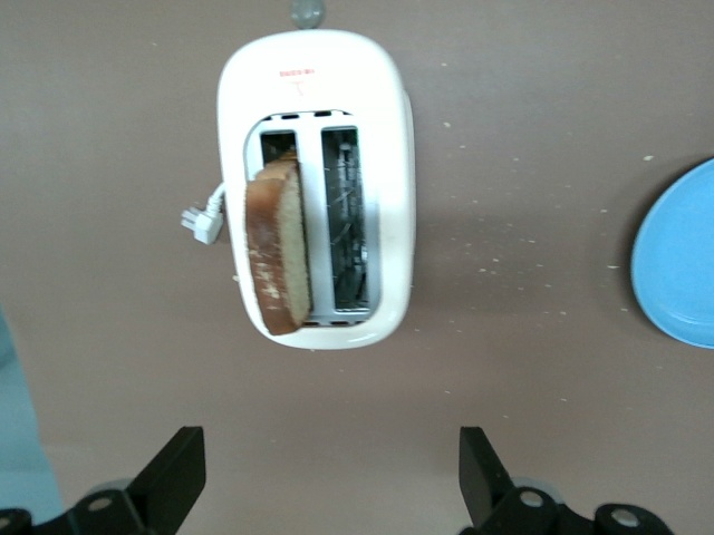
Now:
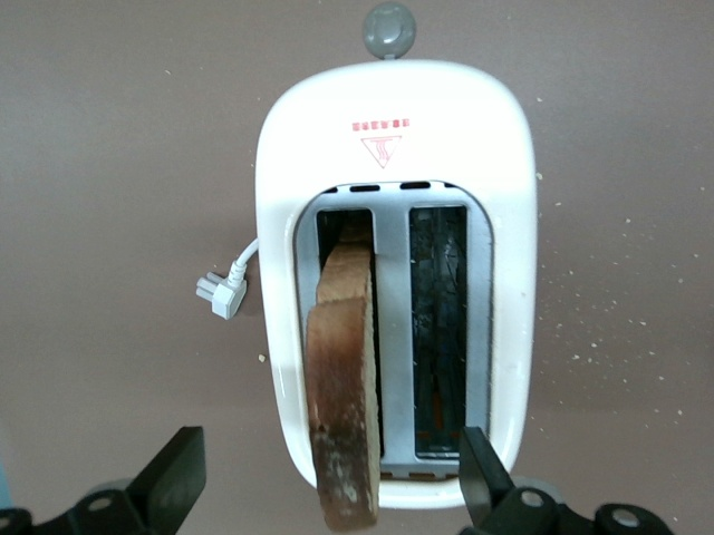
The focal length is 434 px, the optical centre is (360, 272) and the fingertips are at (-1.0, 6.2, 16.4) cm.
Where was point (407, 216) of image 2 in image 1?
[320, 136]
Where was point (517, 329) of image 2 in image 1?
[395, 210]
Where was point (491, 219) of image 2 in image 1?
[372, 136]
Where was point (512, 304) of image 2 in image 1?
[390, 193]
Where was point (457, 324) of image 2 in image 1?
[358, 215]
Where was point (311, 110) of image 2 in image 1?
[252, 63]
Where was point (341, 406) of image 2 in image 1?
[264, 233]
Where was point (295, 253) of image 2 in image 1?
[245, 164]
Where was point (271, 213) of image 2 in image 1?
[228, 135]
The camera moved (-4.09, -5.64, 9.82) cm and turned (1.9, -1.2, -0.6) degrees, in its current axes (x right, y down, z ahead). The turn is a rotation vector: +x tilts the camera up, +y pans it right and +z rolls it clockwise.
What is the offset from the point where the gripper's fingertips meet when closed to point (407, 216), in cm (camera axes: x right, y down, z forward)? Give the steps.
In image 1: (320, 136)
Lens distortion: small
Corrected for the turn = (320, 136) rotated by (-1.9, 1.2, 0.6) degrees = (331, 152)
Shift in x = 331 - 407 = -76 px
Pixels from centre = 331 - 360 = -29 px
Depth = (focal length * move right - pixels from centre * move ahead) / shift = (434 * (-4.09) - (-29) * 9.82) / (-76) = (-1775.06 - (-284.78)) / (-76) = -1490.28 / (-76) = 19.6 cm
Right of the camera = (x - centre x) * depth / focal length = (407 - 360) * 19.6 / 434 = 2.1 cm
Down from the camera = (y - centre y) * depth / focal length = (216 - 272) * 19.6 / 434 = -2.5 cm
From the fingertips = (right, down, depth) - fingertips = (2.1, -2.5, 19.6) - (-1.0, 6.2, 16.4) = (3.1, -8.7, 3.2) cm
Between the fingers? no
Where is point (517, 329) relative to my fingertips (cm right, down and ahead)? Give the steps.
In image 1: (395, 210)
Lens distortion: small
Corrected for the turn = (395, 210) rotated by (-1.9, 1.2, 0.6) degrees = (405, 225)
Shift in x = 405 - 517 = -112 px
Pixels from centre = 405 - 360 = 45 px
Depth = (focal length * move right - pixels from centre * move ahead) / shift = (434 * (-4.09) - 45 * 9.82) / (-112) = (-1775.06 - 441.9) / (-112) = -2216.96 / (-112) = 19.8 cm
Right of the camera = (x - centre x) * depth / focal length = (517 - 360) * 19.8 / 434 = 7.2 cm
Down from the camera = (y - centre y) * depth / focal length = (329 - 272) * 19.8 / 434 = 2.6 cm
From the fingertips = (right, down, depth) - fingertips = (7.2, 2.6, 19.8) - (-1.0, 6.2, 16.4) = (8.2, -3.6, 3.4) cm
Between the fingers? no
